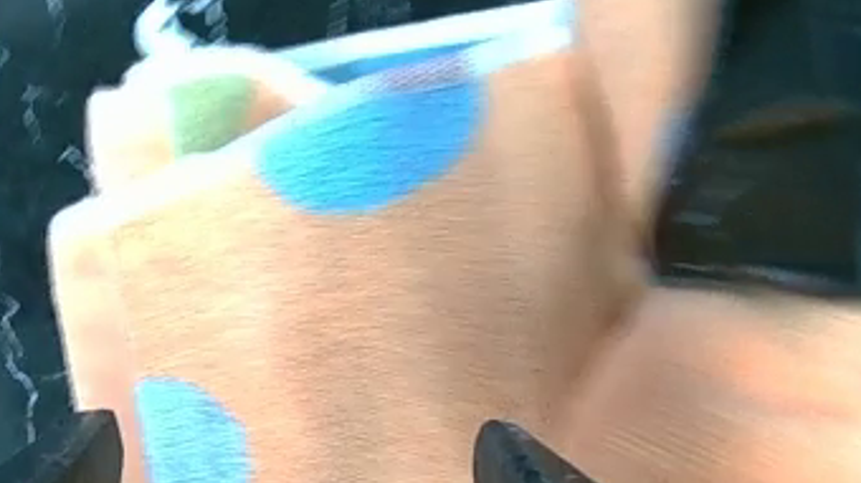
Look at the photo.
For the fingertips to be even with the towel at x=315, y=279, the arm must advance 0.055m.
